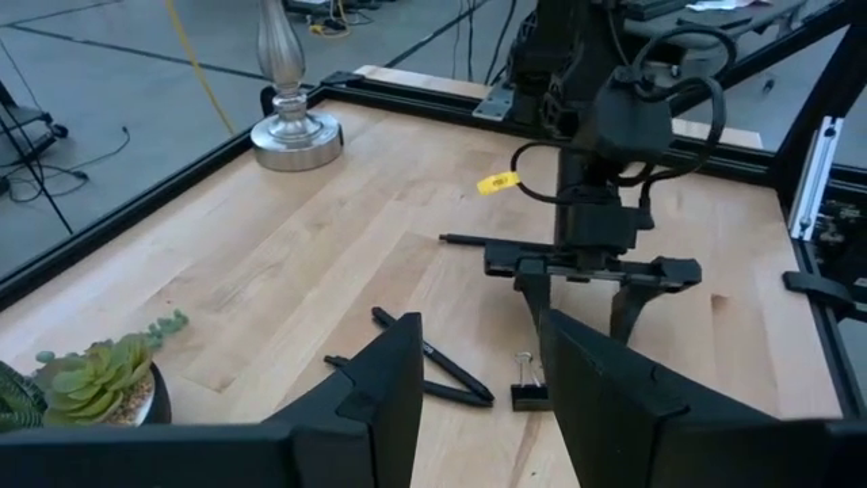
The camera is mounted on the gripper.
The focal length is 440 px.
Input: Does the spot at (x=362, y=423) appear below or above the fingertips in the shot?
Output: The spot at (x=362, y=423) appears below the fingertips in the shot.
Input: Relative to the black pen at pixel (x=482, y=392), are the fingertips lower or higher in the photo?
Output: In the photo, the fingertips appear higher than the black pen at pixel (x=482, y=392).
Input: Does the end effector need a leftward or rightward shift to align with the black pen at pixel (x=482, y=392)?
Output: I'd say right.
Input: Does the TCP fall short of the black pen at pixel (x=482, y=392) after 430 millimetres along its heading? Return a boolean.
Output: False
